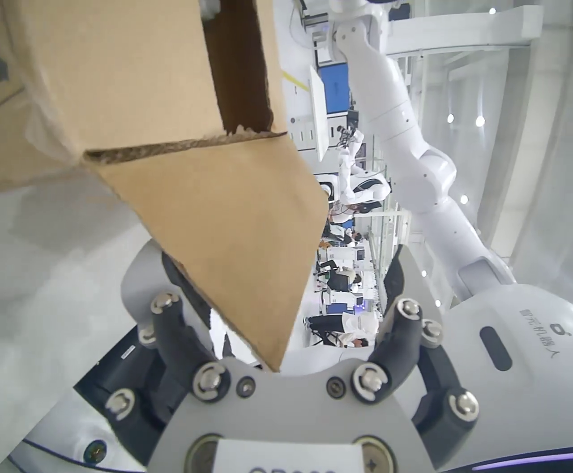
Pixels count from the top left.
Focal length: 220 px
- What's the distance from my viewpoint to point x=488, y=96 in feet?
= 16.9
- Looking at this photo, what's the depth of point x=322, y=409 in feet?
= 0.2
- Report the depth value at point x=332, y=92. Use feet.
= 20.6
